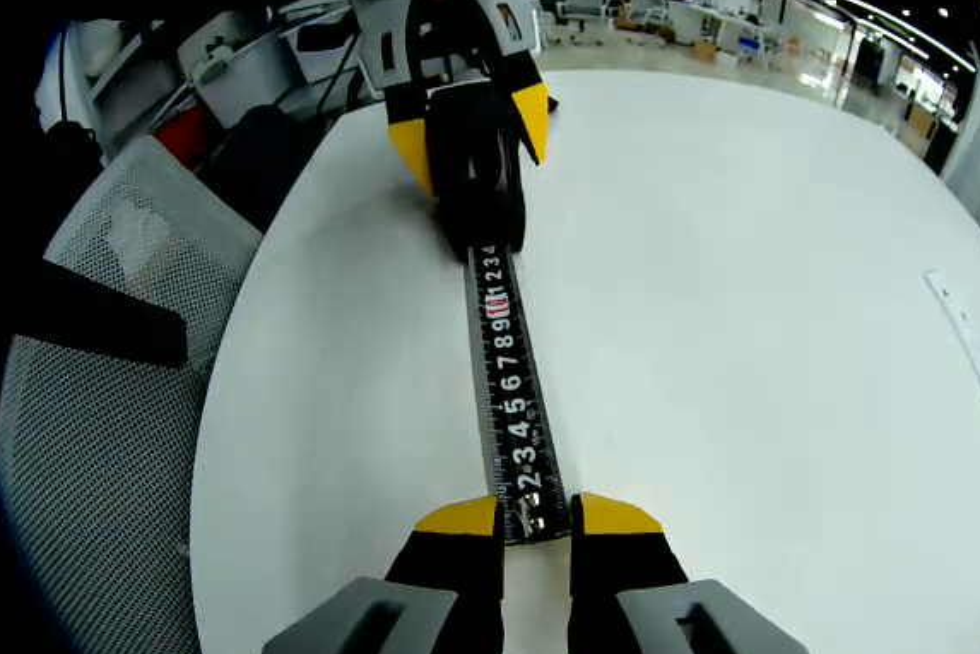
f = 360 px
### Looking at the tape measure at <519, 442>, how wide is it? Reply in plain English.
About 2.6 centimeters.

### Depth to the tape measure at <519, 442>, please. Reply in plain English.
The camera is 13.0 centimeters from the tape measure at <519, 442>.

